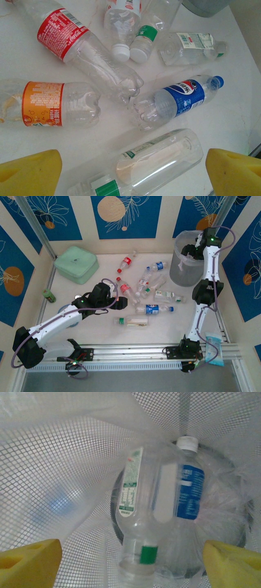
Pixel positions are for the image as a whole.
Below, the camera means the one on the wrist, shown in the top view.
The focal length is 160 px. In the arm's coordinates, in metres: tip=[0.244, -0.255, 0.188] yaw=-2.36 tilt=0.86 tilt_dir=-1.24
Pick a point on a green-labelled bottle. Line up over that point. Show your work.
Green-labelled bottle: at (155, 159)
Spot straight below the gripper: (82, 151)
Offset right in the image ~ 0.093 m
Offset up in the image ~ -0.012 m
Image right, in the arm's axes = (cos(yaw), sin(yaw)) = (cos(-2.36), sin(-2.36)) = (-0.710, -0.704)
Image up, in the arm's axes = (-sin(yaw), cos(yaw)) = (0.704, -0.710)
Move = offset right * image right + offset up * image up = 0.093 * (-0.710, -0.704) + (-0.012) * (0.704, -0.710) = (-0.074, -0.057) m
Target = tip + move = (0.244, -0.255) + (-0.074, -0.057) = (0.170, -0.312) m
Distance to move = sqrt((-0.074)**2 + (-0.057)**2) = 0.093 m
Already lined up (within 0.02 m)? 0.093 >= 0.02, so no
